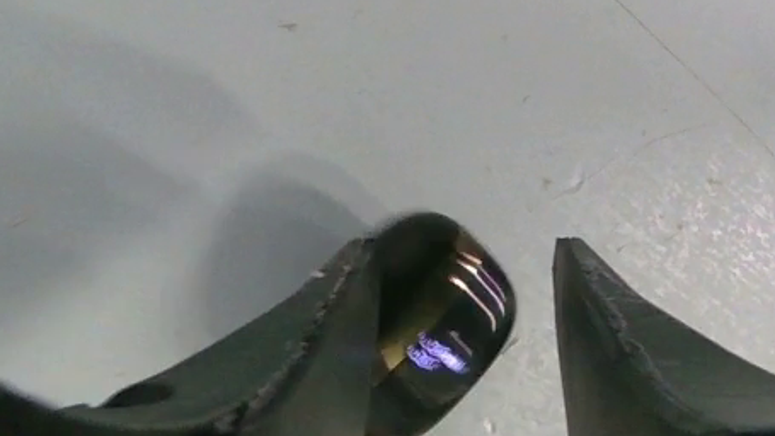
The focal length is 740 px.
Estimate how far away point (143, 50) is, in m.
0.16
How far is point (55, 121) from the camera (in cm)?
14.6
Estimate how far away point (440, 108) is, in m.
0.20
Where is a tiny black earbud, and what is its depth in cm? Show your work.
Position in the image: (447, 298)
Edge pixels: (438, 420), (446, 217)
Apparent span = sqrt((446 - 438)^2 + (420 - 217)^2) = 203 px
True span ≈ 4.9 cm
Depth = focal length * true span / apparent span = 740 * 4.9 / 203 = 17.9 cm
